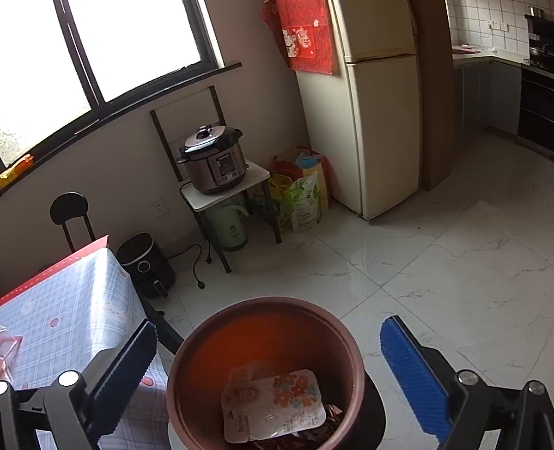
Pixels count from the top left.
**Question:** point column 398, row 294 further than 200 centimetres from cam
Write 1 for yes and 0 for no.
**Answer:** 0

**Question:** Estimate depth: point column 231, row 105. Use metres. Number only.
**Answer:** 1.454

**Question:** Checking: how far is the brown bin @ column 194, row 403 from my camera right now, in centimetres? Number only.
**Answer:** 34.0

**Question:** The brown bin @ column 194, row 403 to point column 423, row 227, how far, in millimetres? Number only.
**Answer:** 1419

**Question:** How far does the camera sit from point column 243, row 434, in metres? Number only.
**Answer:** 0.354

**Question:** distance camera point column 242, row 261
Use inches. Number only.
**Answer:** 59.3

